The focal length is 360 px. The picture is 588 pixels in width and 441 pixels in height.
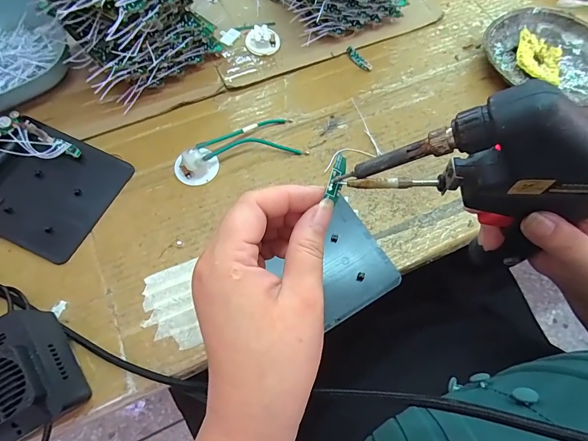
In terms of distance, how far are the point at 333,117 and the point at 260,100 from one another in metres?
0.084

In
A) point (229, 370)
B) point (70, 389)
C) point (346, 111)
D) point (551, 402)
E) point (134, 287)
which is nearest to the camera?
point (229, 370)

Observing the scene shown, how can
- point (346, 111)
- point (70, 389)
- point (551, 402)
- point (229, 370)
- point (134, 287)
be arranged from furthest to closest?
point (346, 111), point (134, 287), point (70, 389), point (551, 402), point (229, 370)

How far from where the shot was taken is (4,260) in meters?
0.308

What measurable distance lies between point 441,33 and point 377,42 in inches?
3.33

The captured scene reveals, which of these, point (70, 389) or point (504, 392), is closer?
point (504, 392)

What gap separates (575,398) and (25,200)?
1.410 feet

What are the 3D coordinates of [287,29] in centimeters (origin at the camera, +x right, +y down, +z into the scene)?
(-0.8, -22.6, 42.3)

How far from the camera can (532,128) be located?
0.470 ft

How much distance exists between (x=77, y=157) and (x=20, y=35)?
0.578 feet

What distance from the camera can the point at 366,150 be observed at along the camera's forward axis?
14.62 inches

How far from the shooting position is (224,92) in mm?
394

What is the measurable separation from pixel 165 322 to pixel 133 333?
2.5cm

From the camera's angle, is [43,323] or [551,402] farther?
[43,323]

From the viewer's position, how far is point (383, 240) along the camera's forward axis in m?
0.327

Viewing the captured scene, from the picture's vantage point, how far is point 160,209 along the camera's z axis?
33.4 cm

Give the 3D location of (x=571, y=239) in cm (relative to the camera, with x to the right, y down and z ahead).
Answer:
(15.7, 1.1, 20.3)

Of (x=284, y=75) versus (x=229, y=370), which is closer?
(x=229, y=370)

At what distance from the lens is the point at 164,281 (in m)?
0.305

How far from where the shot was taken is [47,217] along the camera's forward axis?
0.320 meters

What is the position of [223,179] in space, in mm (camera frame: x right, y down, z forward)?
(-69, -41, 351)

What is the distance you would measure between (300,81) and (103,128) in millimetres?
217

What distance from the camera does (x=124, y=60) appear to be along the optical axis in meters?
0.335
